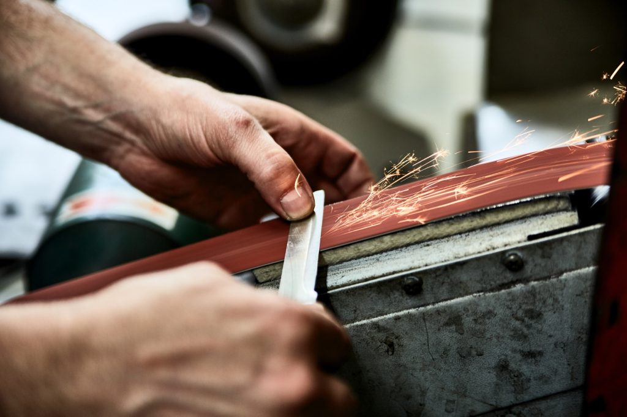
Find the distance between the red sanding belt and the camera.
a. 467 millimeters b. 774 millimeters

a

